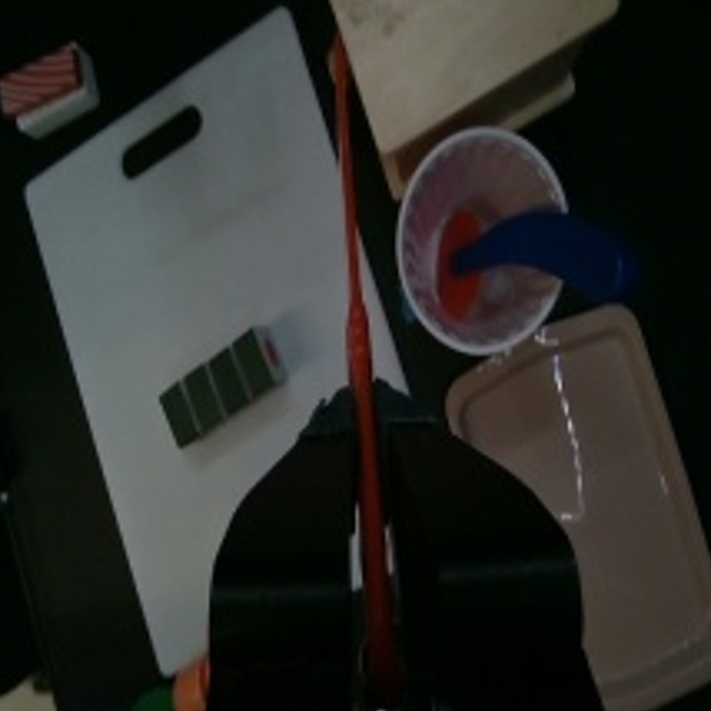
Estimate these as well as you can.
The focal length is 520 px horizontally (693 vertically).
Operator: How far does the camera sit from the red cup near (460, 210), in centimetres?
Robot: 38.7cm
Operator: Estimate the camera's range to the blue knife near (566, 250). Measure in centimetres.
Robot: 28.4cm
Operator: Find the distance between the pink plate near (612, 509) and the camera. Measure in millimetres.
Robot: 404mm
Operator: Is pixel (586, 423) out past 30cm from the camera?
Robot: yep
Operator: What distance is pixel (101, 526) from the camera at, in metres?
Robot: 0.469m
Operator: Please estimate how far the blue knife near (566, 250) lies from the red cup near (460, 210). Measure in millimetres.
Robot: 116mm
